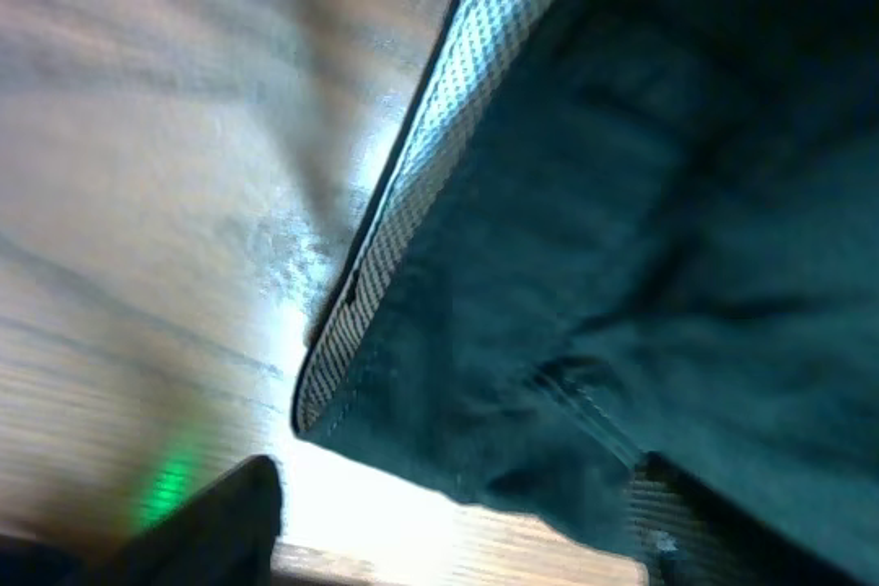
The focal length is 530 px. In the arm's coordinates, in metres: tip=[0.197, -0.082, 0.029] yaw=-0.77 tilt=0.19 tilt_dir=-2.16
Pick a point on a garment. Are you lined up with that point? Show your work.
Garment: pixel (677, 292)
Spot straight below the gripper: (447, 341)
Error right in the picture ~ 0.052 m
Error up in the picture ~ 0.014 m
Picture right, in the arm's axes = (cos(yaw), sin(yaw)) = (cos(-0.77), sin(-0.77)) = (0.718, -0.696)
Picture up, in the arm's axes = (-sin(yaw), cos(yaw)) = (0.696, 0.718)
Move = error right * picture right + error up * picture up = 0.052 * (0.718, -0.696) + 0.014 * (0.696, 0.718) = (0.047, -0.026) m
Goal = tip + move = (0.197, -0.082) + (0.047, -0.026) = (0.244, -0.108) m
Distance to move = sqrt(0.047**2 + (-0.026)**2) = 0.054 m
Lined up (within 0.02 m)? 0.054 >= 0.02, so no
